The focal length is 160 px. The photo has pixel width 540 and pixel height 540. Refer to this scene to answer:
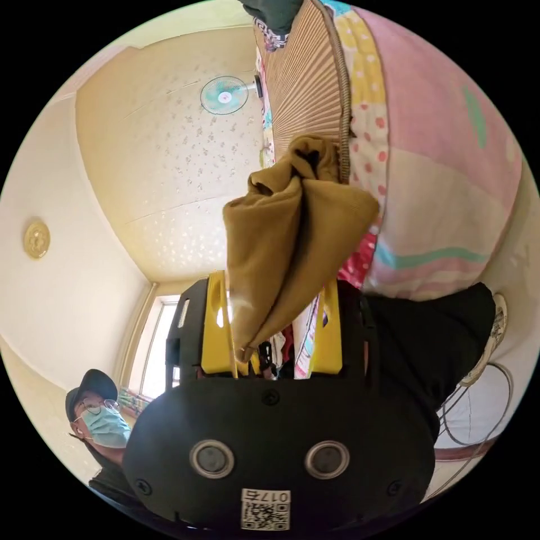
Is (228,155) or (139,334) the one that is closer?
(228,155)

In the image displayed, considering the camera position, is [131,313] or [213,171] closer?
[213,171]

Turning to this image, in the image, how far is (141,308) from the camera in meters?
2.476

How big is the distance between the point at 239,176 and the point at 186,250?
57.92 inches

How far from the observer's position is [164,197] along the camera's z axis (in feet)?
5.542

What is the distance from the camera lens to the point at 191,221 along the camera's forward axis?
2010mm

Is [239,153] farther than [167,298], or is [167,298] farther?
[167,298]

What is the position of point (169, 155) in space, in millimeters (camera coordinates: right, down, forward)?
(-1176, -1408, 1301)

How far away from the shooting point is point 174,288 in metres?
2.771

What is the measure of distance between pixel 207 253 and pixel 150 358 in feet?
7.415

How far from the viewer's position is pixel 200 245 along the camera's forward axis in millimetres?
2334

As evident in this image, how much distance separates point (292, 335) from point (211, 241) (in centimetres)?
193.2

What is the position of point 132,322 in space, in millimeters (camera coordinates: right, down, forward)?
(-2647, 900, 2263)

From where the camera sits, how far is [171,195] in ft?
5.531

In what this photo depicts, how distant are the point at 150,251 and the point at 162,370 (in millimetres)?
2120

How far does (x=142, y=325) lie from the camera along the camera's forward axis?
2301 mm

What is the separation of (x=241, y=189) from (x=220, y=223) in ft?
1.832

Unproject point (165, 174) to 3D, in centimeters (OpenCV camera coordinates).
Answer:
(-130.3, -125.5, 146.4)

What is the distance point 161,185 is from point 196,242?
1000mm

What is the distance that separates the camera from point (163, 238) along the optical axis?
215.6 centimetres

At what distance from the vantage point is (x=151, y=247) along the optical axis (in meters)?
2.234
